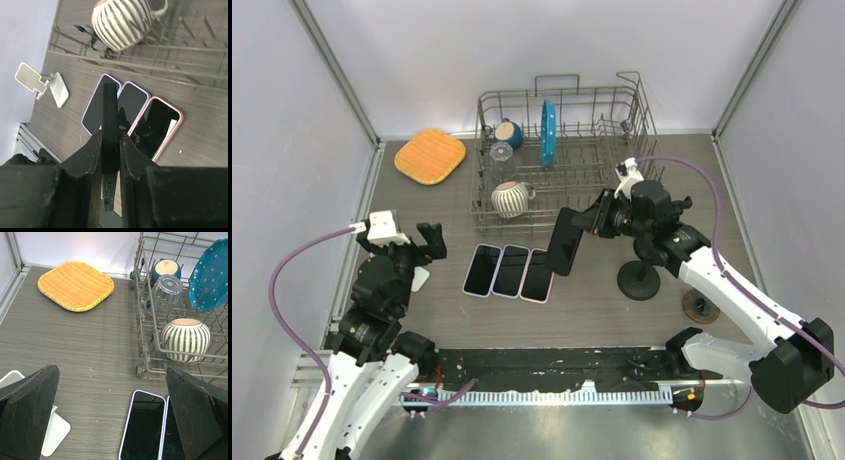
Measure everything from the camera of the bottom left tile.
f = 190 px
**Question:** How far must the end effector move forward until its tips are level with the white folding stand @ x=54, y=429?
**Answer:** I'd say 0.02 m.

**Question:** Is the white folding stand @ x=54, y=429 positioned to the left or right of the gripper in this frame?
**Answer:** Left, as far as I can tell.

